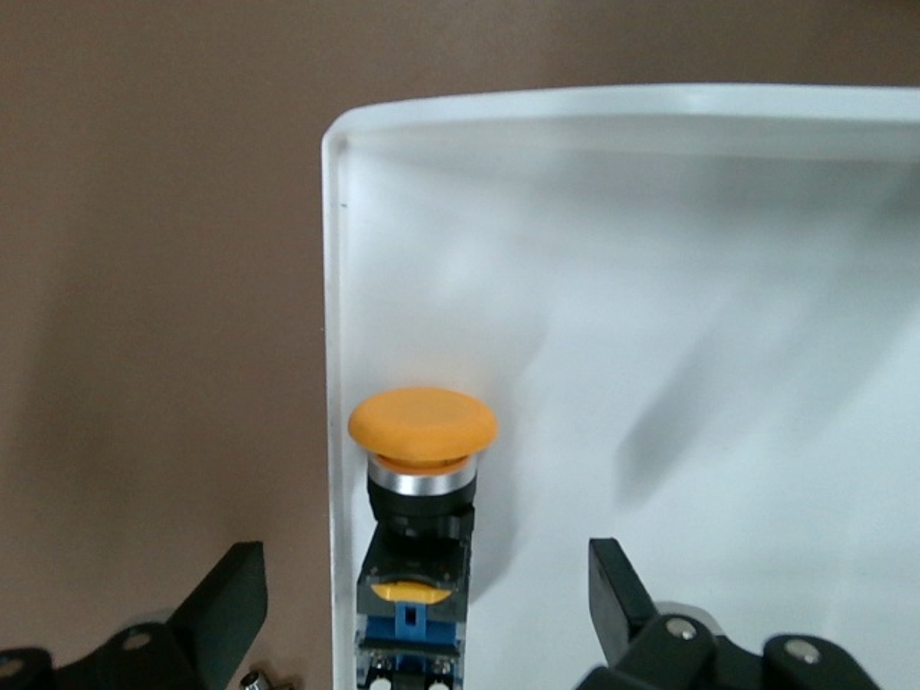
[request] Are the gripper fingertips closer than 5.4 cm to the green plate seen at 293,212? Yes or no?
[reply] This image doesn't seem to have a green plate in it.
